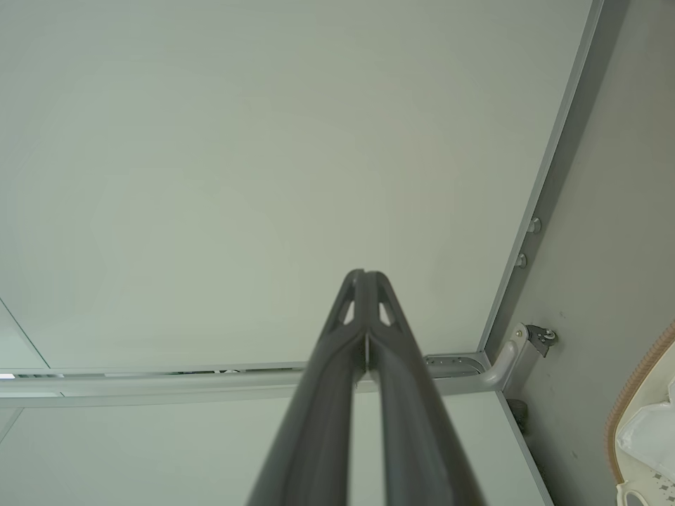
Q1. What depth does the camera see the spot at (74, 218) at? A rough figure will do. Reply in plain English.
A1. Around 26 inches.

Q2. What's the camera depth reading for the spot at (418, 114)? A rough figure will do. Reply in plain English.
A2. It's about 23 inches away.

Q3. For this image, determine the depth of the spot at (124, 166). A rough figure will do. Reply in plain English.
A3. That's 24 inches.

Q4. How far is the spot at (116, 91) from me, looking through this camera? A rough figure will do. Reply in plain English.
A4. Around 22 inches.

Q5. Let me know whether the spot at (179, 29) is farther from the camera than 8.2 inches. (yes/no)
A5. yes

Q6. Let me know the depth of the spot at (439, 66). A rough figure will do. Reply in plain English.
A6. The spot at (439, 66) sits about 22 inches away.

